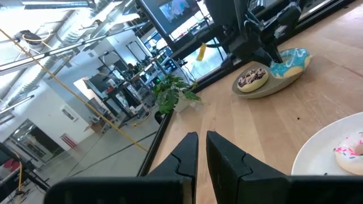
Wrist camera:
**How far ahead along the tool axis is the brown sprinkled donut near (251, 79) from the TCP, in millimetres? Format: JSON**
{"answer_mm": 360}

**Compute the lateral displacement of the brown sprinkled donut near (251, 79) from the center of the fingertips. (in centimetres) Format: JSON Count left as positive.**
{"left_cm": -16.2}

